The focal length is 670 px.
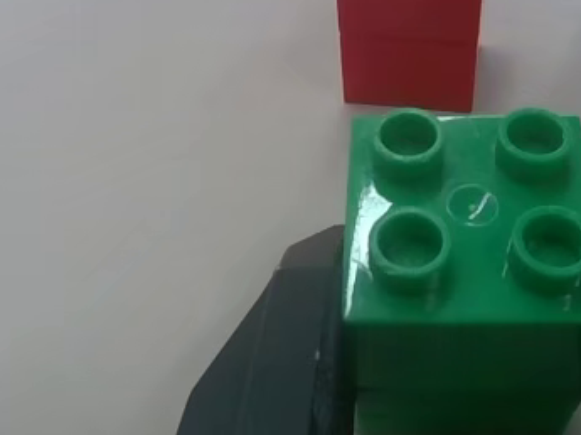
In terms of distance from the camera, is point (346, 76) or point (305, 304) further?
point (346, 76)

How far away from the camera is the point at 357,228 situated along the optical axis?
8.0 centimetres

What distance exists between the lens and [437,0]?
13.7 cm

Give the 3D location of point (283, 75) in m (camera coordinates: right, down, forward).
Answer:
(-0.001, -0.037, 0.174)

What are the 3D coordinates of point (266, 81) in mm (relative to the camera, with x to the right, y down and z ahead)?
(-6, -35, 172)

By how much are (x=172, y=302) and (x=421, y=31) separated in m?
0.08

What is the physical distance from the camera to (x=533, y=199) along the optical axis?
7.9 cm

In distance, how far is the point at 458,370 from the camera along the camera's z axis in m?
0.08

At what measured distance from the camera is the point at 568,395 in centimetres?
8.4

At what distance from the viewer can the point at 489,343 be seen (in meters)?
0.07

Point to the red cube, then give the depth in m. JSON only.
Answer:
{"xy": [411, 0], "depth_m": 0.139}

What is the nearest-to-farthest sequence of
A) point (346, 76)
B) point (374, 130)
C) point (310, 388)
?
1. point (310, 388)
2. point (374, 130)
3. point (346, 76)

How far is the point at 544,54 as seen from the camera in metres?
0.17

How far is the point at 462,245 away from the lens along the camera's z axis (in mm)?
76

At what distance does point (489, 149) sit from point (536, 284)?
2.2cm

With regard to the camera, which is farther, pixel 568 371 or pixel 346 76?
pixel 346 76

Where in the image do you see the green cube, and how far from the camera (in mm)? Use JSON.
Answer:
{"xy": [477, 252], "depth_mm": 75}

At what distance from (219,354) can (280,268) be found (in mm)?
15
